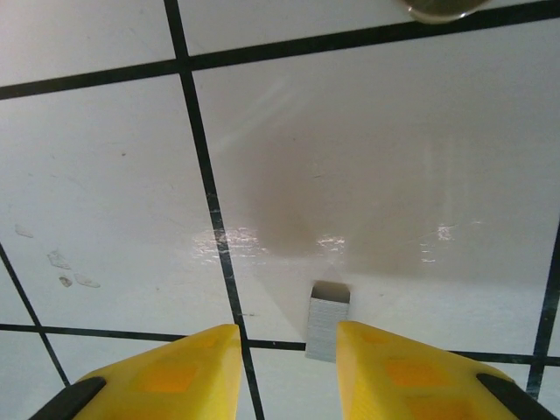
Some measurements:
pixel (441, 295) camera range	10.8 cm
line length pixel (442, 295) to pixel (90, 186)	12.3 cm
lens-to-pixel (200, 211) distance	11.4 cm
